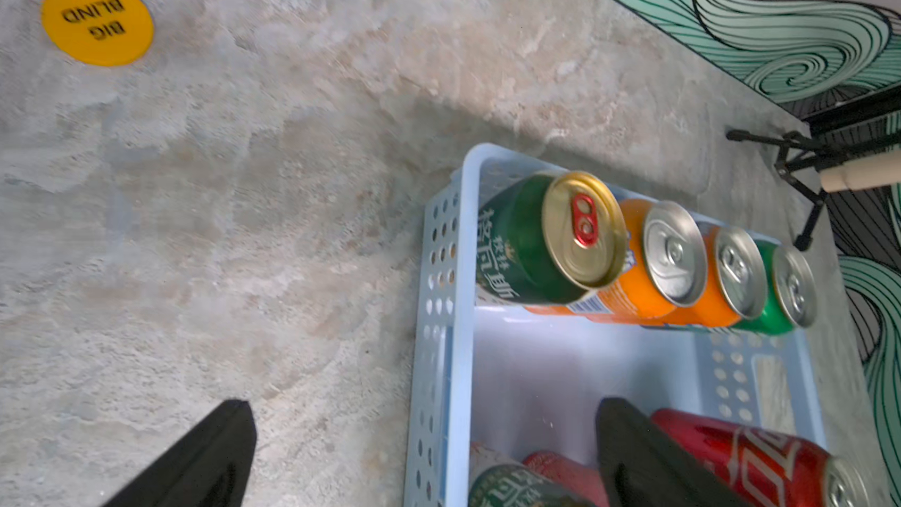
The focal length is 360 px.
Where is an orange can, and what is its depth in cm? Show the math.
Position in the image: (733, 299)
Endpoints: (706, 326), (745, 232)
Span in the image = √((745 − 706)² + (326 − 232)²) = 102 px
Real span ≈ 6.5 cm
Distance = focal length × real span ÷ span in the image = 360 × 6.5 ÷ 102 = 22.9 cm
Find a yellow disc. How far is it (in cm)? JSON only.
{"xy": [98, 22], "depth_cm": 20.2}
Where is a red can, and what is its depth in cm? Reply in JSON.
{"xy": [804, 485], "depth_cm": 21.9}
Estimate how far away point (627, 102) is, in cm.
41.5
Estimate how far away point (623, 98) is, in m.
0.414
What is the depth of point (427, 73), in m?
0.297
